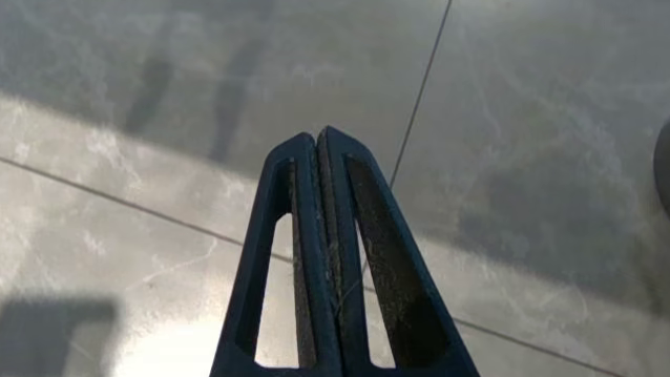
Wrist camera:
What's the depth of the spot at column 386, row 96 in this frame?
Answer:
0.794 m.
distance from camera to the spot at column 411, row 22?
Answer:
0.829 m.
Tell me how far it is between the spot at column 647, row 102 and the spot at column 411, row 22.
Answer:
0.287 m.
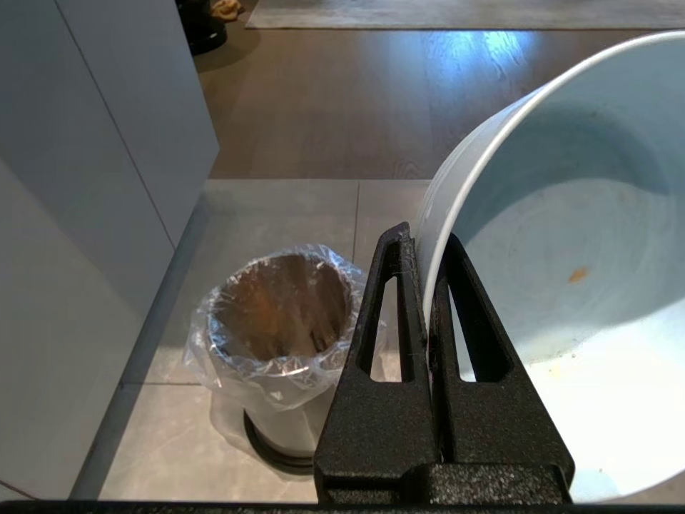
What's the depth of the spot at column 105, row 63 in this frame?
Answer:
0.735 m.
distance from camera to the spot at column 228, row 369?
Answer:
0.565 m.
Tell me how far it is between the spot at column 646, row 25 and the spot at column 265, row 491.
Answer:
2.296 m.
